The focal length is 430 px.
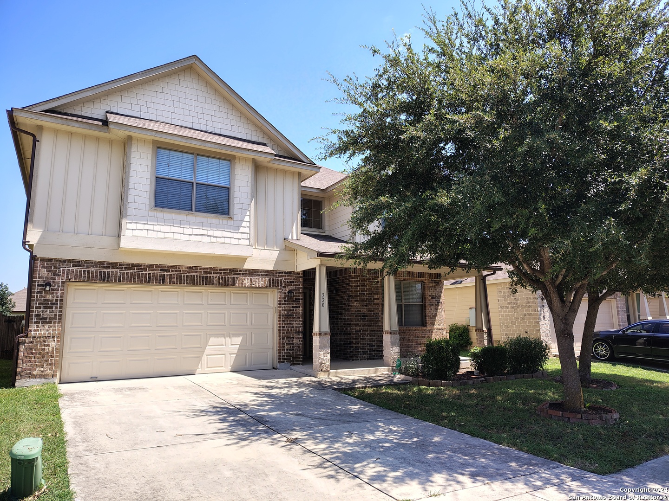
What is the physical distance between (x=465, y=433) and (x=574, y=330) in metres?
15.8

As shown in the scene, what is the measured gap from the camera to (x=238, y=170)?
11.8 m

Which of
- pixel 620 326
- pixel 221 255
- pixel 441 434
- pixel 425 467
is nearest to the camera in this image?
pixel 425 467

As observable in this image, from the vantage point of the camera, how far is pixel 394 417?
7656mm

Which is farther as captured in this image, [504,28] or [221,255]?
[221,255]

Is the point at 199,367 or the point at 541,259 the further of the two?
the point at 199,367

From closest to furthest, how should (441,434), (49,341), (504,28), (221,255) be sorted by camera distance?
(441,434) → (504,28) → (49,341) → (221,255)

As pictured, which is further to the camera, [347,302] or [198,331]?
[347,302]

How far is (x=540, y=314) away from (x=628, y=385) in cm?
676

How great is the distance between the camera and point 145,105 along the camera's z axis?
1148 centimetres

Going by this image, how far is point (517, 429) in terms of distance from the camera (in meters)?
7.04

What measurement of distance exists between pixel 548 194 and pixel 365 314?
8.60 metres

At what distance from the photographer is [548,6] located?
24.5 feet

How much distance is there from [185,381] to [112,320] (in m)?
2.30

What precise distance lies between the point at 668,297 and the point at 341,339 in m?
9.08

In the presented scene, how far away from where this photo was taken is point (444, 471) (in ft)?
16.6

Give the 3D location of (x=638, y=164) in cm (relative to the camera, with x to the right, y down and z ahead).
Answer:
(433, -123, 612)

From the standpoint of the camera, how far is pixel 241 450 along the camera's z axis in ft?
18.5

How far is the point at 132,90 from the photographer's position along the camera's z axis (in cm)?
1138

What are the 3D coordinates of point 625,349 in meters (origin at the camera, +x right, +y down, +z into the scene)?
(10.38, 3.54, 15.34)

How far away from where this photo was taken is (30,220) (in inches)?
375

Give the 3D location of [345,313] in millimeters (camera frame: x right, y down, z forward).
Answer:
(382, 2127, 14422)

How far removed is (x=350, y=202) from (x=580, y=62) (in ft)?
17.7
